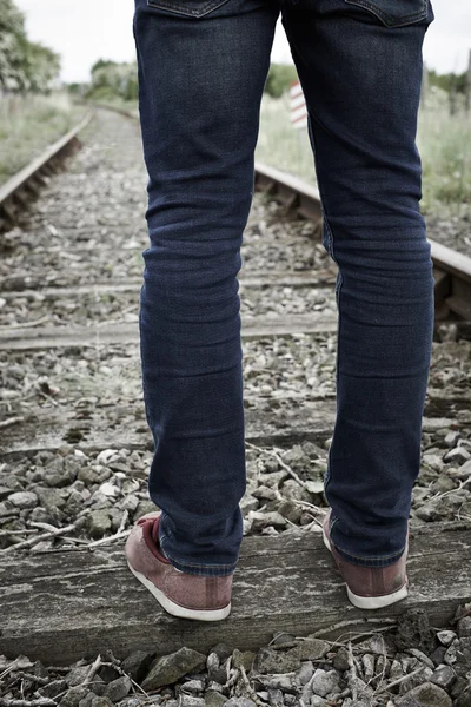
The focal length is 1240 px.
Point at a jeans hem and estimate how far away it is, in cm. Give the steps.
Pixel: (198, 566)
Endpoints: (164, 554), (232, 573)
Size in the image = √((232 - 164)² + (573 - 554)²) = 71 px
True size ≈ 10.2 cm
Depth = focal length × true size / size in the image = 1240 × 10.2 / 71 = 178.1 cm
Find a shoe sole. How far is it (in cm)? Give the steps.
Pixel: (178, 607)
Endpoints: (127, 566), (220, 620)
Size in the image = √((220 - 127)² + (620 - 566)²) = 108 px
True size ≈ 15.8 cm
Depth = focal length × true size / size in the image = 1240 × 15.8 / 108 = 181.4 cm
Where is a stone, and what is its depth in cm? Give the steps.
Pixel: (172, 667)
Endpoints: (141, 685), (201, 653)
Size in the image = √((201 - 141)² + (685 - 653)²) = 68 px
True size ≈ 9.7 cm
Depth = focal length × true size / size in the image = 1240 × 9.7 / 68 = 176.9 cm
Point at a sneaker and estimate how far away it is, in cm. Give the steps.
Pixel: (174, 580)
Endpoints: (128, 536), (224, 618)
Size in the image = √((224 - 128)² + (618 - 536)²) = 126 px
True size ≈ 18.4 cm
Depth = focal length × true size / size in the image = 1240 × 18.4 / 126 = 181.1 cm
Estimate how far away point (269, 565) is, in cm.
194.3
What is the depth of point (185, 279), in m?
1.634
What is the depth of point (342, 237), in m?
1.703
